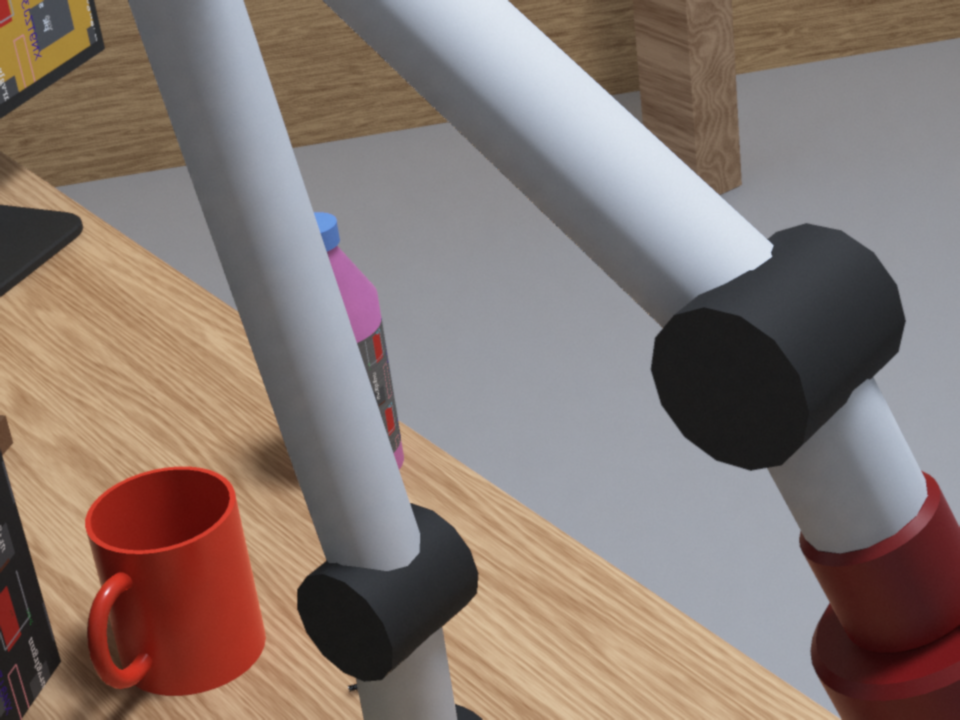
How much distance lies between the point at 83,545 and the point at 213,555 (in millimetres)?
198

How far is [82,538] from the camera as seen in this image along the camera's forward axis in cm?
121.0

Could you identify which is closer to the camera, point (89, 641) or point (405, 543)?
point (405, 543)

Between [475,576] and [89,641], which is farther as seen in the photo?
[89,641]

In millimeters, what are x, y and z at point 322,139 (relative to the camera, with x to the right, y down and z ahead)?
(-306, -428, 3807)

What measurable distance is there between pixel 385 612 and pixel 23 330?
67.3 cm

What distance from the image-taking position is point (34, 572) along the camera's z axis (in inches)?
42.18

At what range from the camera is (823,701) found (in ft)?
7.39

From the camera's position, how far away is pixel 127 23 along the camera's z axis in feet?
11.94

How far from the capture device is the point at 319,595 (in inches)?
35.02

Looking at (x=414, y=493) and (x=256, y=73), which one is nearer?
(x=256, y=73)

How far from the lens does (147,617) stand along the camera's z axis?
3.415 ft

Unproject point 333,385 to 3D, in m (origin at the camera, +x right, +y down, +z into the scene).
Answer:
(-0.063, 0.011, 0.848)

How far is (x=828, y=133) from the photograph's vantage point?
11.736ft

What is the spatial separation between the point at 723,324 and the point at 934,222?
8.922 feet

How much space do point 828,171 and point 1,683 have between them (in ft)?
8.53

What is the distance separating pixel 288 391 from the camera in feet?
2.78

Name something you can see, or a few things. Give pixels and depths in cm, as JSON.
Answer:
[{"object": "mug", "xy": [175, 591], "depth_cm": 103.2}]
